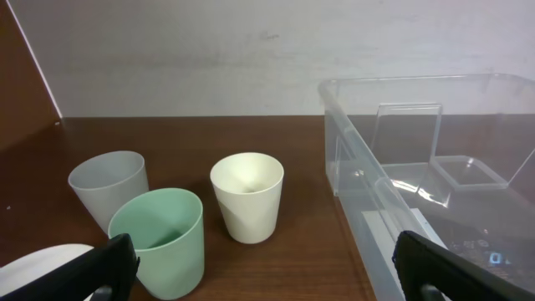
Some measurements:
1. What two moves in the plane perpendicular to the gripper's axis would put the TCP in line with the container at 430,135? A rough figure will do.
right 25 cm; down 9 cm
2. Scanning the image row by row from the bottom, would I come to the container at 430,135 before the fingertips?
no
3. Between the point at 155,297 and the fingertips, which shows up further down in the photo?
the point at 155,297
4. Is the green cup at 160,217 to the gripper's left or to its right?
left
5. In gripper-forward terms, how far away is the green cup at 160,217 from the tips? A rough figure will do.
roughly 15 cm
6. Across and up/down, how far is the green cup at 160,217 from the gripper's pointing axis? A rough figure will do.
left 11 cm; down 11 cm
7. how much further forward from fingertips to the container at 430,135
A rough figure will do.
roughly 31 cm
